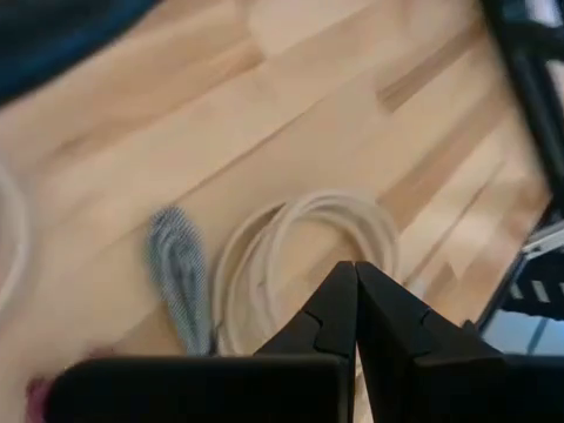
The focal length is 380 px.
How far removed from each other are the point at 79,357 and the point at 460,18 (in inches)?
17.48

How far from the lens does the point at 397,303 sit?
0.075 m

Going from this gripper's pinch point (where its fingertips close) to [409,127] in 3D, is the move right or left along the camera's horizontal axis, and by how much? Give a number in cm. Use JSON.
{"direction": "right", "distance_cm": 9.5}

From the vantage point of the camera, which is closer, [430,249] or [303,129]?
[303,129]

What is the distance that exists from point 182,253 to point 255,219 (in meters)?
0.053

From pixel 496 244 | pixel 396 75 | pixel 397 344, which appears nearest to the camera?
pixel 397 344

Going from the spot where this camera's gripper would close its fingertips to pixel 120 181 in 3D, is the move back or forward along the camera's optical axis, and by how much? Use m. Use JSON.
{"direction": "forward", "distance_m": 0.111}

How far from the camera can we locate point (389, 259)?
315 millimetres

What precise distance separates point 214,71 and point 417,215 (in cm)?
21.0

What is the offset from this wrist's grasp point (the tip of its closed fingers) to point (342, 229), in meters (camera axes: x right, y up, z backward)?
(0.026, 0.006, -0.185)

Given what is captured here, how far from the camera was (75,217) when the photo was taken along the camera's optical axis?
207mm

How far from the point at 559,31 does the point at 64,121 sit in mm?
471

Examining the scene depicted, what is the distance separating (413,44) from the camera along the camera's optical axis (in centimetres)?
34.6

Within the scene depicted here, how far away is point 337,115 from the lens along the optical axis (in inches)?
11.67

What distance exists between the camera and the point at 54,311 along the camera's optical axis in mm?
200

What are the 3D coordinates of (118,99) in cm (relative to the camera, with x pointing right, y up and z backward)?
(-9.0, 6.2, -22.0)

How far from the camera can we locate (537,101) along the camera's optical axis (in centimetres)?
43.2

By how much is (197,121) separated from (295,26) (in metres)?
0.109

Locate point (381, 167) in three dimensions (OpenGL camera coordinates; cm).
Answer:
(8.5, 3.7, -31.7)

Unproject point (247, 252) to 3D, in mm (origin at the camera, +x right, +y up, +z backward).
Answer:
(-22, -27, -253)

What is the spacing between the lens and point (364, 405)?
0.964ft

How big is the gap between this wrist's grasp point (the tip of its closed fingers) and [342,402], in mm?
73

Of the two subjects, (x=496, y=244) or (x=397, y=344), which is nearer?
(x=397, y=344)

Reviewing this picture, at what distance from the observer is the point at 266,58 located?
0.267 metres

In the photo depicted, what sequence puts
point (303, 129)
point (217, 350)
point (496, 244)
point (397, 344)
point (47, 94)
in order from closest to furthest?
point (397, 344), point (47, 94), point (217, 350), point (303, 129), point (496, 244)

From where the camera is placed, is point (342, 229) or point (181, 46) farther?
point (342, 229)

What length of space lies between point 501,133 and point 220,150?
34.1cm
